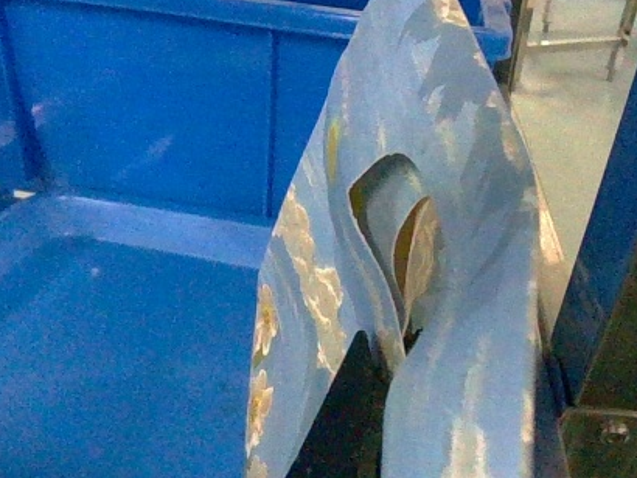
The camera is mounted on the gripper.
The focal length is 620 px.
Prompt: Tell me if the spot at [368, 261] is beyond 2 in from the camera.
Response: yes

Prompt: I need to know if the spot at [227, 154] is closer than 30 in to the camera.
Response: yes

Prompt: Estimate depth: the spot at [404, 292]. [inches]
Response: Somewhere near 3.5 in.

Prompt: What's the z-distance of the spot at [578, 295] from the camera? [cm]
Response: About 28.9 cm from the camera.

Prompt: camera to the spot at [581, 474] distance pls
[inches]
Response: Depth: 12.6 in.

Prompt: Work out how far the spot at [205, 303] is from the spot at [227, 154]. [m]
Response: ~0.101 m

